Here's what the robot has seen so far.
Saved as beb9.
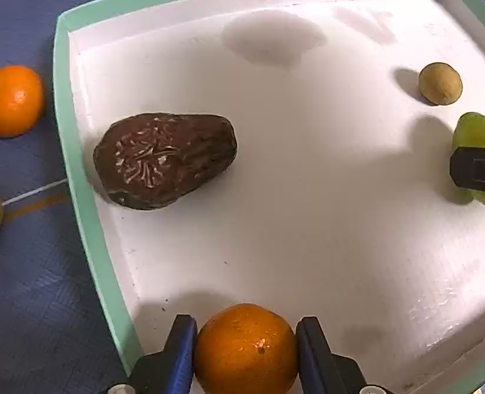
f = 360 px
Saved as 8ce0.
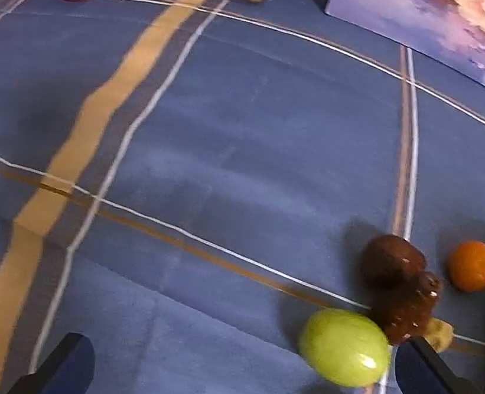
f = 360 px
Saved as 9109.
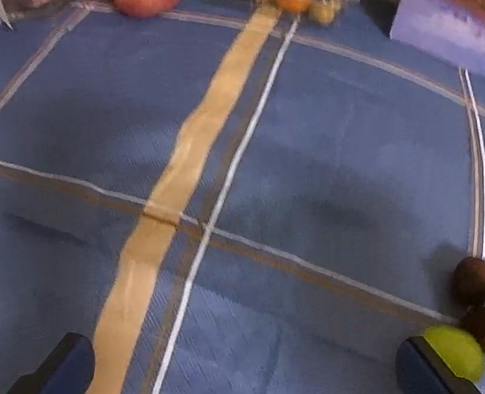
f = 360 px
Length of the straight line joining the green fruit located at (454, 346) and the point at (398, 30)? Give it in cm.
Taking depth into account, the green fruit located at (454, 346) and the point at (398, 30) are 32.8 cm apart.
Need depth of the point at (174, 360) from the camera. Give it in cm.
The depth of the point at (174, 360) is 18.6 cm.
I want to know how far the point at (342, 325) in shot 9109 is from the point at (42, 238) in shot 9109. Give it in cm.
The point at (42, 238) in shot 9109 lies at a distance from the point at (342, 325) in shot 9109 of about 20.2 cm.
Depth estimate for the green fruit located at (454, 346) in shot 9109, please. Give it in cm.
The distance between the lens and the green fruit located at (454, 346) in shot 9109 is 16.8 cm.
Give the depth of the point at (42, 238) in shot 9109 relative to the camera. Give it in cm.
The distance from the camera to the point at (42, 238) in shot 9109 comes out to 21.7 cm.
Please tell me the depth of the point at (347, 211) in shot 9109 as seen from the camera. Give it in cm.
In camera coordinates, the point at (347, 211) in shot 9109 has a depth of 24.0 cm.
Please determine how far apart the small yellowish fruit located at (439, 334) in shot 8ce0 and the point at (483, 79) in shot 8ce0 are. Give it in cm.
The actual distance between the small yellowish fruit located at (439, 334) in shot 8ce0 and the point at (483, 79) in shot 8ce0 is close to 31.6 cm.
